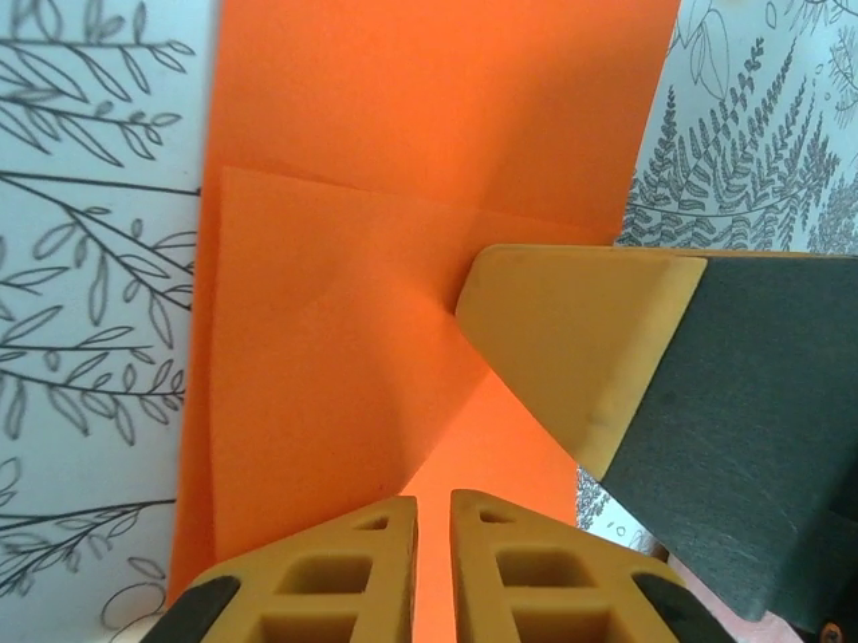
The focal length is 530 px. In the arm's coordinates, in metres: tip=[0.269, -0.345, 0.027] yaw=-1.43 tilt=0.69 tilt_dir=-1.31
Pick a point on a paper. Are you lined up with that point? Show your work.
Paper: pixel (404, 134)
Going straight down, the gripper lands at: (389, 480)
Error right in the picture ≈ 0.006 m
Error up in the picture ≈ 0.064 m
Picture right, in the arm's axes = (cos(yaw), sin(yaw)) = (cos(-1.43), sin(-1.43)) = (0.140, -0.990)
Picture up, in the arm's axes = (-sin(yaw), cos(yaw)) = (0.990, 0.140)
Move = error right × picture right + error up × picture up = 0.006 × (0.140, -0.990) + 0.064 × (0.990, 0.140) = (0.064, 0.003) m
Target = tip + move = (0.269, -0.345) + (0.064, 0.003) = (0.333, -0.342) m
Distance to move = √(0.064² + 0.003²) = 0.064 m
Lined up (within 0.02 m)? 0.064 ≥ 0.02, so no
